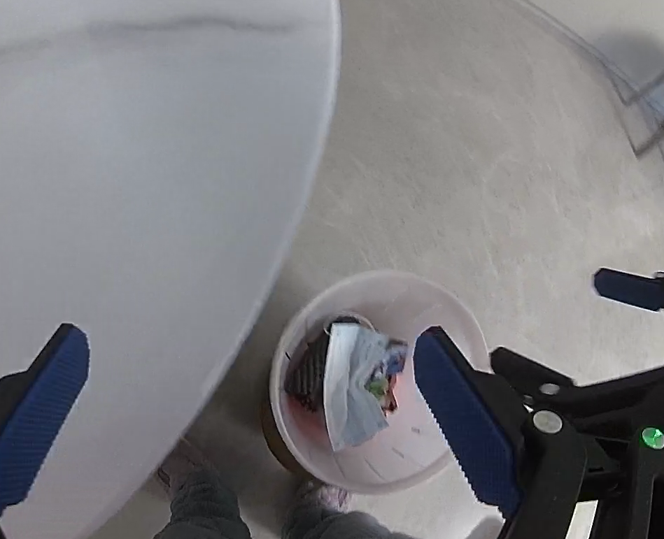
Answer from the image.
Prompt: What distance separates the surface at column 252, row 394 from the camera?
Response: Approximately 36.6in.

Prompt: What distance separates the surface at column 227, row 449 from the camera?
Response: Approximately 34.9in.

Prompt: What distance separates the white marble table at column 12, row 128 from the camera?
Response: Approximately 9.3in.

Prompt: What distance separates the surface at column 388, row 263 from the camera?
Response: Approximately 42.5in.

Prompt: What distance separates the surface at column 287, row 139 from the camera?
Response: Approximately 10.8in.

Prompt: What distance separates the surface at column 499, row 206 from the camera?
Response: Approximately 47.2in.

